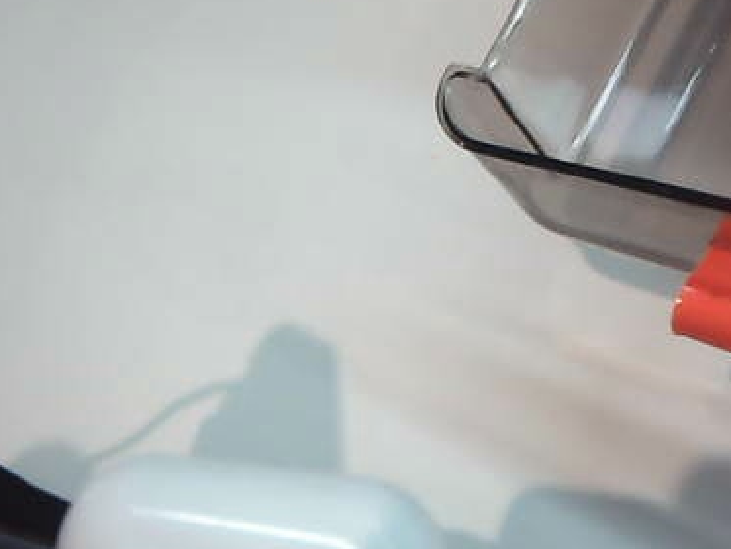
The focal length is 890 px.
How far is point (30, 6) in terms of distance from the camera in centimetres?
52.5

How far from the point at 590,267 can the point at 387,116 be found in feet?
0.348

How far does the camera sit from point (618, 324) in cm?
24.4

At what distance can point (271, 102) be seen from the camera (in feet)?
1.200

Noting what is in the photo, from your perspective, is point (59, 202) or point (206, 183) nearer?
point (206, 183)

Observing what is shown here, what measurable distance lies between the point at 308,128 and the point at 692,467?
0.637ft

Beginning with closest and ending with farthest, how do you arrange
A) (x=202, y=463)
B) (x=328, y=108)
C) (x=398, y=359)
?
(x=202, y=463) < (x=398, y=359) < (x=328, y=108)

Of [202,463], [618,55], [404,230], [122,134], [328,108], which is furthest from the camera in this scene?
[122,134]

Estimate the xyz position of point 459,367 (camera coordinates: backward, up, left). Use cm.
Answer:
(-26.4, -2.8, -2.8)

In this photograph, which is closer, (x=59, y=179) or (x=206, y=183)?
(x=206, y=183)

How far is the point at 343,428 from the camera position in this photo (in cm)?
27.5

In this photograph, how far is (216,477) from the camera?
0.094 meters

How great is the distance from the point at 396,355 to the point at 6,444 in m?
0.178

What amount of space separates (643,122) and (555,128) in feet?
0.258

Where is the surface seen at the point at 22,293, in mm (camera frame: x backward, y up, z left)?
(-398, -8, 154)

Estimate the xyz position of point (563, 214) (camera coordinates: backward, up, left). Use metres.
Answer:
(-0.188, 0.013, -0.042)

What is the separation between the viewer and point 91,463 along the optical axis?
32.6 cm

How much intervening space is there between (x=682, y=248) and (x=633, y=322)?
73mm

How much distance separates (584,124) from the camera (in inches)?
8.25

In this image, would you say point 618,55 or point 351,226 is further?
point 351,226

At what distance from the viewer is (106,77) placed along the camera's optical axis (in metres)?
0.443

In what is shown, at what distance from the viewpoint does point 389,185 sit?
31.2 centimetres

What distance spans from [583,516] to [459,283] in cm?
8.2
